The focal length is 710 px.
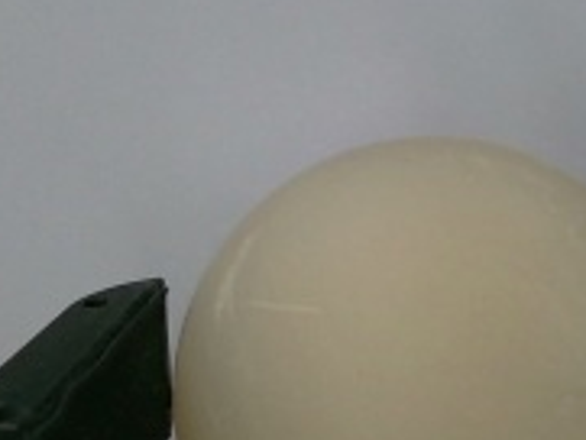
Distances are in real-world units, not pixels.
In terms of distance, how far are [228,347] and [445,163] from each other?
0.040 m

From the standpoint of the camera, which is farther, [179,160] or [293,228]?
[179,160]

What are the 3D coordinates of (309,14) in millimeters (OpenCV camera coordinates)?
(4, -41, 142)

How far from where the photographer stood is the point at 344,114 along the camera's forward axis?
0.133m

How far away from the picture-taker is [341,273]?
9.3 centimetres

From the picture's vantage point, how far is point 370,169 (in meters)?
0.101

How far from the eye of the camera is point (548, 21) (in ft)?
0.441

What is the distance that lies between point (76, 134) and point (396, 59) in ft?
0.206

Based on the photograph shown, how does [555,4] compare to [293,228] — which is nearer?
[293,228]

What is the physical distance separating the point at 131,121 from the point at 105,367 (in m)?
0.076

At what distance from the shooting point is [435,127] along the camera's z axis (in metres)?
0.130

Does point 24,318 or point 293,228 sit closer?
point 293,228

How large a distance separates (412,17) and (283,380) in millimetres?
82

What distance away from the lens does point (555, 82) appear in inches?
5.11

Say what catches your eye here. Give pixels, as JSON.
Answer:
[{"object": "cream soap", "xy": [441, 396]}]

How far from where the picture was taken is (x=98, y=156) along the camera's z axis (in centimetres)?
13.8

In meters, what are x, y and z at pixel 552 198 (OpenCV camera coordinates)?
(0.036, -0.003, 0.095)

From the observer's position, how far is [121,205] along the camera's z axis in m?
0.133
